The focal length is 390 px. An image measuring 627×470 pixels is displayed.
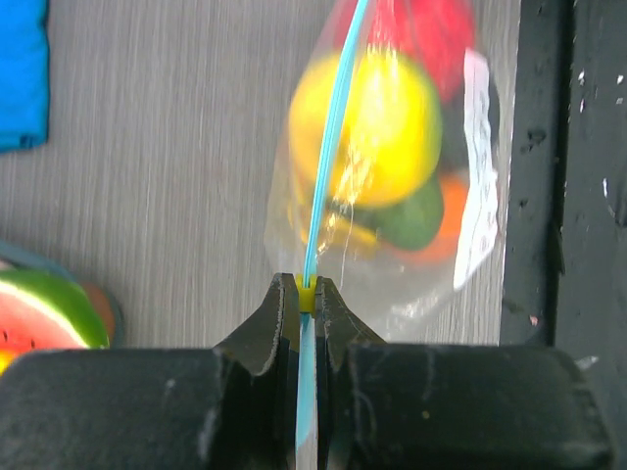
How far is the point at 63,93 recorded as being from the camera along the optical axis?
39.5 centimetres

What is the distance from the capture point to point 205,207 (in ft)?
1.20

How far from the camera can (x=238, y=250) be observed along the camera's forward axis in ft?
1.18

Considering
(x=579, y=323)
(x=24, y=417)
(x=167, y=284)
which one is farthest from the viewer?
(x=167, y=284)

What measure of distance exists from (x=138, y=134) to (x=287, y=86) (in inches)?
6.14

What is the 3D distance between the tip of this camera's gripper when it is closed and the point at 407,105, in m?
0.09

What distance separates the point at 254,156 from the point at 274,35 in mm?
116

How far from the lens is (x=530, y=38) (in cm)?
32.8

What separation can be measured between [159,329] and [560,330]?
0.36m

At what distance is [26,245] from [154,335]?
17.1 cm

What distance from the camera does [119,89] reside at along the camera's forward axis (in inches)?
15.14

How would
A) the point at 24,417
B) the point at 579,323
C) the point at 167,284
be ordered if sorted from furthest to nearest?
the point at 167,284 > the point at 579,323 > the point at 24,417

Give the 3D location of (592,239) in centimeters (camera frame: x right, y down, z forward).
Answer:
(22.6, 0.2, 30.9)

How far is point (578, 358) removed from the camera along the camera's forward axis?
1.009 feet

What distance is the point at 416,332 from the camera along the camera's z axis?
323 mm

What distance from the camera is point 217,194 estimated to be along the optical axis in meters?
0.36

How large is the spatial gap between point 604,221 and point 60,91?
526 mm

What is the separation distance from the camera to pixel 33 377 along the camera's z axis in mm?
32

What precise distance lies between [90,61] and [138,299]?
0.25m

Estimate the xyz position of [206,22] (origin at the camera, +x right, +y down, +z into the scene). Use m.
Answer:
(-0.105, -0.210, 0.371)

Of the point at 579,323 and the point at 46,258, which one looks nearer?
the point at 579,323

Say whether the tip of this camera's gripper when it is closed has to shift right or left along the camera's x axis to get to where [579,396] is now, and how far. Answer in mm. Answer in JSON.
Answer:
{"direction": "right", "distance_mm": 25}

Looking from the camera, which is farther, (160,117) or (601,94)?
(160,117)

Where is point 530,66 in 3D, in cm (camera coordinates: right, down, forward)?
(18.6, -14.7, 32.7)

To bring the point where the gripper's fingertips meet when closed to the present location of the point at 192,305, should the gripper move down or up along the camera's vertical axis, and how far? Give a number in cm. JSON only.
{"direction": "down", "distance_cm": 4.6}

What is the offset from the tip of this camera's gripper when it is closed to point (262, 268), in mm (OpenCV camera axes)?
(-45, 11, 205)
